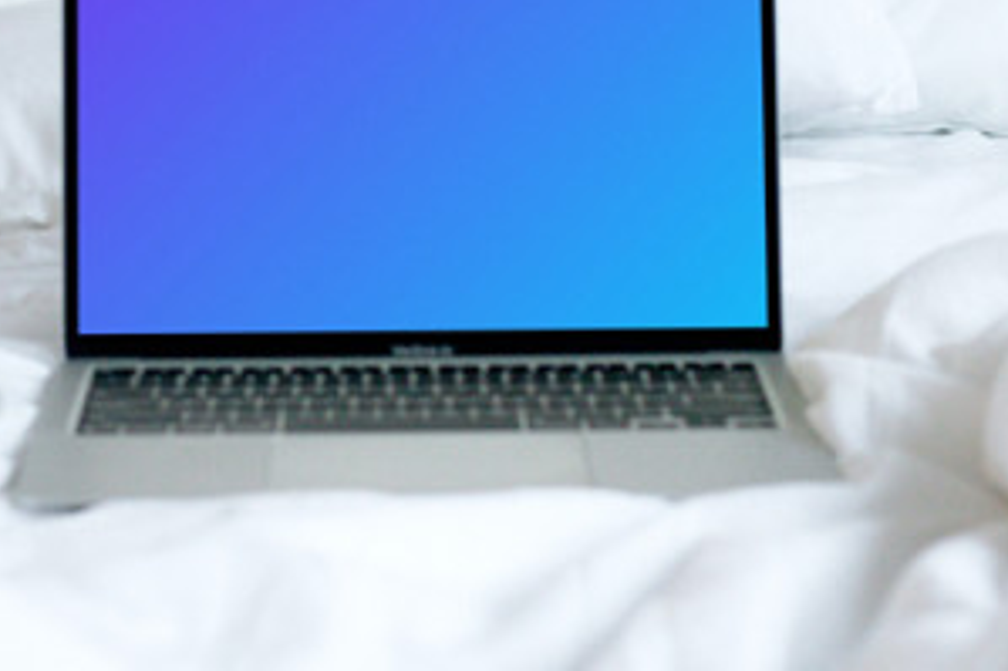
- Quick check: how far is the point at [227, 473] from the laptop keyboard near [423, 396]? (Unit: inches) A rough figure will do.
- 5 in
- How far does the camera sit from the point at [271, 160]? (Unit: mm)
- 1459 mm
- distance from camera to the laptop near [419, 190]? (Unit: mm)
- 1460 mm
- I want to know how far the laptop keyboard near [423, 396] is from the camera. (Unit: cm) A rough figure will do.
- 139 cm
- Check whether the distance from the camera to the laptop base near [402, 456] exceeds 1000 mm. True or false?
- true
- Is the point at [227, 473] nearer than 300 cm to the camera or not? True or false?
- true
